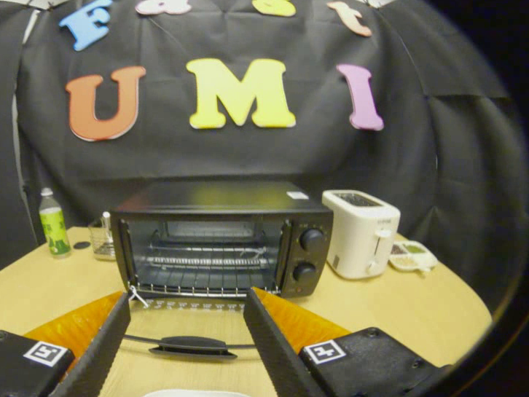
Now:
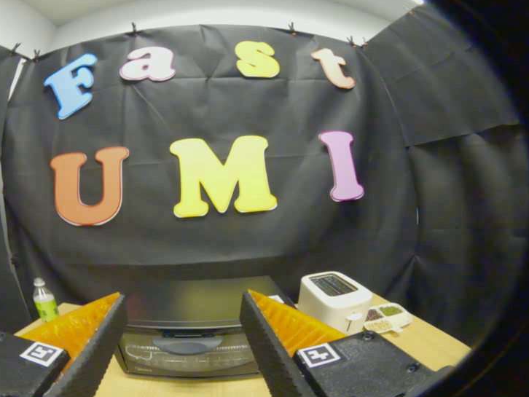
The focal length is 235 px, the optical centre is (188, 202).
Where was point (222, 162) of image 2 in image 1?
[239, 79]
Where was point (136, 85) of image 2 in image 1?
[153, 18]
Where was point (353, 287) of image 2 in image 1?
[378, 204]
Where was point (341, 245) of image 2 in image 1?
[361, 174]
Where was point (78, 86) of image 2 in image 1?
[94, 22]
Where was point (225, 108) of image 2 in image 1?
[242, 36]
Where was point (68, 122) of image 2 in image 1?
[84, 52]
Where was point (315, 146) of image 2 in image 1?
[334, 75]
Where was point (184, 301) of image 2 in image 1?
[199, 196]
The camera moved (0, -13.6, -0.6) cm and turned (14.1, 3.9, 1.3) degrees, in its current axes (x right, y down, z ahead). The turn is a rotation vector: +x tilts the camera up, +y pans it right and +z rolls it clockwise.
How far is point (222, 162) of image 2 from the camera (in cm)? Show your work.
Same point in image 1: (239, 79)
Lens distortion: too large to triangulate
Estimated depth ~ 78.3 cm
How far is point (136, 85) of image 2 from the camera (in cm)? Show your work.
Same point in image 1: (153, 18)
Lens distortion: too large to triangulate
Estimated depth ~ 81.6 cm
